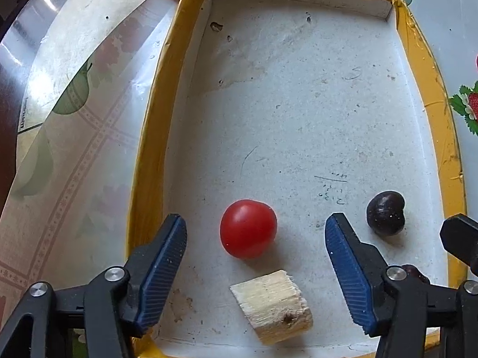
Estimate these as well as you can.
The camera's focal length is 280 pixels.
<question>Which side of the dark plum at (386, 214), right or left, should a spoon go if it must sit between the dark plum at (386, 214) and the pale wooden block at (272, 307) in the picture?</question>
<answer>left</answer>
<question>If this photo were flipped top-to-bottom, would the red tomato at (249, 229) be to the left or right of the dark plum at (386, 214)?</question>
<answer>left</answer>
